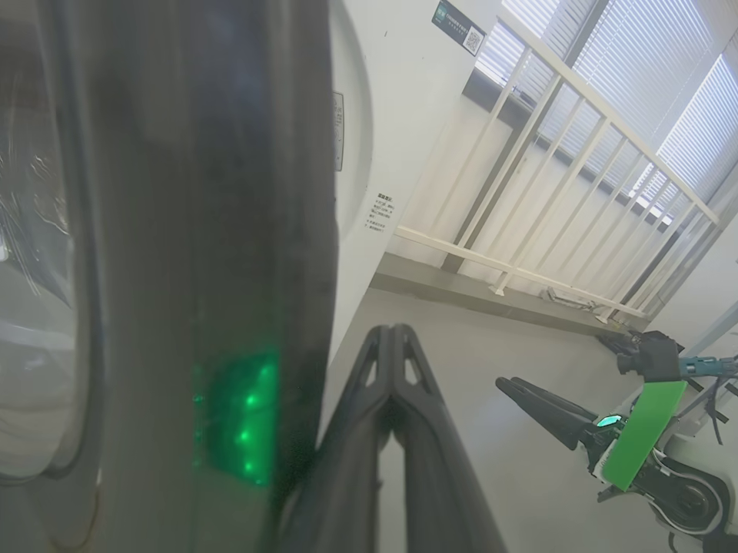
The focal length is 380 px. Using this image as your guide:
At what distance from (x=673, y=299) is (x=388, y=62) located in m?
2.617

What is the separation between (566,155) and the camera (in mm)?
1536

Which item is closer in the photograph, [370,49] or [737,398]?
[370,49]

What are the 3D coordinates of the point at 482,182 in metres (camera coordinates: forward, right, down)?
(1.509, 0.458, -0.381)

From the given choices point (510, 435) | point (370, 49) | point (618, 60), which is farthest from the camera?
point (618, 60)

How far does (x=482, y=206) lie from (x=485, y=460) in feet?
3.280

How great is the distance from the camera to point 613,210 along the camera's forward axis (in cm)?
177.1

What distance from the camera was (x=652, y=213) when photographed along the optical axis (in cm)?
186.3

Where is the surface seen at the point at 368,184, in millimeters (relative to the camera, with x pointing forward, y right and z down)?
(456, 0, -110)

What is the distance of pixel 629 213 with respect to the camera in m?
1.814

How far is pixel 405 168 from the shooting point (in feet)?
1.492

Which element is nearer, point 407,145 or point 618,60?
point 407,145

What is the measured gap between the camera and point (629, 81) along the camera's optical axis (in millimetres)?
1436

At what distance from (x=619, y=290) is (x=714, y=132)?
0.948 m

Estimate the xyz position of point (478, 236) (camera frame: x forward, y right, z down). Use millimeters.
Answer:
(1641, 479, -176)

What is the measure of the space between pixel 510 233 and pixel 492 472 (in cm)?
110.1

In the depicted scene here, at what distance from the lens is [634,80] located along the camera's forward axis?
1.441m

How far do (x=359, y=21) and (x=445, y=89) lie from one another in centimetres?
11.7

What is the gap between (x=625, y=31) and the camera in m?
1.312

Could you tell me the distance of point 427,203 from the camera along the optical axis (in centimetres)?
149.4

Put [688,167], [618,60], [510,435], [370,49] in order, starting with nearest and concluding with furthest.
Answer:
[370,49]
[510,435]
[618,60]
[688,167]

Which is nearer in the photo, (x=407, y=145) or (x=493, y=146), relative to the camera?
(x=407, y=145)

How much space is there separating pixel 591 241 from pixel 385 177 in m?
1.783
